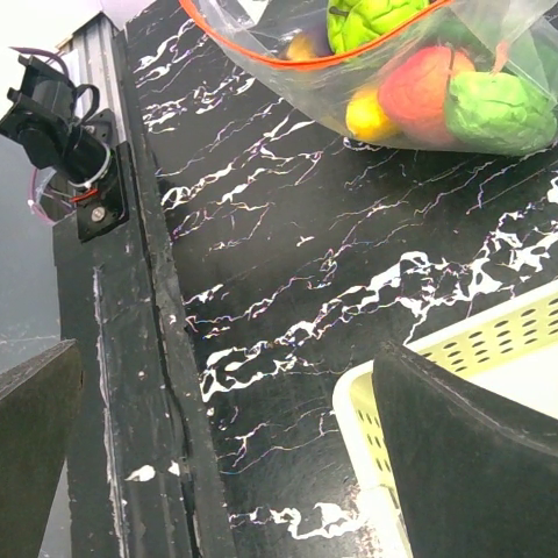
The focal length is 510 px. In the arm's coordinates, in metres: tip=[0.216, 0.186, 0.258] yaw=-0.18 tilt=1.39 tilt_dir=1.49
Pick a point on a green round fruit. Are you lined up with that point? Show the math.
Green round fruit: at (501, 119)
Where the gripper would land if it went straight down: (366, 440)
Offset right in the picture ≈ 0.113 m
Offset up in the picture ≈ 0.180 m
Picture right, in the arm's axes = (cos(yaw), sin(yaw)) = (cos(-0.18), sin(-0.18)) = (0.984, -0.179)
Picture up, in the arm's axes = (-sin(yaw), cos(yaw)) = (0.179, 0.984)
Move = offset right × picture right + offset up × picture up = 0.113 × (0.984, -0.179) + 0.180 × (0.179, 0.984) = (0.143, 0.157) m
Goal = tip + move = (0.216, 0.186) + (0.143, 0.157) = (0.359, 0.343) m
Distance to move = √(0.143² + 0.157²) = 0.212 m
Lined up (within 0.02 m)? 0.212 ≥ 0.02, so no
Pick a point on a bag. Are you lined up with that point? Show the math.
Bag: at (446, 74)
Where the gripper would land if it went straight down: (366, 440)
Offset right in the picture ≈ 0.089 m
Offset up in the picture ≈ 0.203 m
Picture right, in the arm's axes = (cos(yaw), sin(yaw)) = (cos(-0.18), sin(-0.18)) = (0.984, -0.179)
Picture up, in the arm's axes = (-sin(yaw), cos(yaw)) = (0.179, 0.984)
Move = offset right × picture right + offset up × picture up = 0.089 × (0.984, -0.179) + 0.203 × (0.179, 0.984) = (0.124, 0.184) m
Goal = tip + move = (0.216, 0.186) + (0.124, 0.184) = (0.340, 0.370) m
Distance to move = √(0.124² + 0.184²) = 0.222 m
Lined up (within 0.02 m)? 0.222 ≥ 0.02, so no
